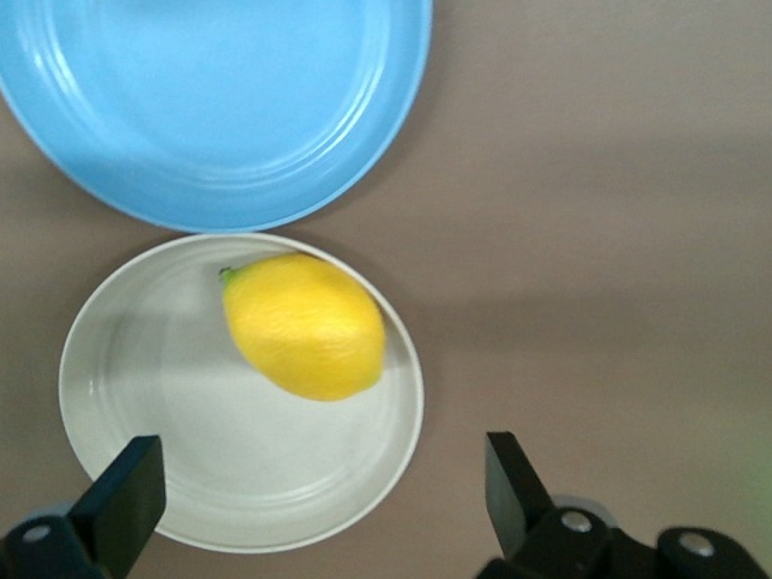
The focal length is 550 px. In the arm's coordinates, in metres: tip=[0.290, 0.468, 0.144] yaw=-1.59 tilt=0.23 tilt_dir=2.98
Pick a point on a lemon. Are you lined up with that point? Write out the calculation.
Lemon: at (305, 326)
Spot straight below the gripper: (343, 294)
Gap right in the picture ~ -0.018 m
Gap up in the picture ~ -0.010 m
Picture right, in the arm's axes = (cos(yaw), sin(yaw)) = (cos(-1.59), sin(-1.59)) = (-0.019, -1.000)
Picture up, in the arm's axes = (-sin(yaw), cos(yaw)) = (1.000, -0.019)
Move = gap right * picture right + gap up * picture up = -0.018 * (-0.019, -1.000) + (-0.010) * (1.000, -0.019) = (-0.010, 0.018) m
Target = tip + move = (0.290, 0.468) + (-0.010, 0.018) = (0.280, 0.486) m
Distance to move = sqrt((-0.010)**2 + 0.018**2) = 0.021 m
Lined up (within 0.02 m)? 0.021 >= 0.02, so no
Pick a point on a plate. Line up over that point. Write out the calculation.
Plate: at (239, 458)
Spot straight below the gripper: (343, 294)
Gap right in the picture ~ -0.070 m
Gap up in the picture ~ -0.125 m
Picture right, in the arm's axes = (cos(yaw), sin(yaw)) = (cos(-1.59), sin(-1.59)) = (-0.019, -1.000)
Picture up, in the arm's axes = (-sin(yaw), cos(yaw)) = (1.000, -0.019)
Move = gap right * picture right + gap up * picture up = -0.070 * (-0.019, -1.000) + (-0.125) * (1.000, -0.019) = (-0.124, 0.072) m
Target = tip + move = (0.290, 0.468) + (-0.124, 0.072) = (0.166, 0.540) m
Distance to move = sqrt((-0.124)**2 + 0.072**2) = 0.143 m
Lined up before the move (within 0.02 m)? 0.143 >= 0.02, so no
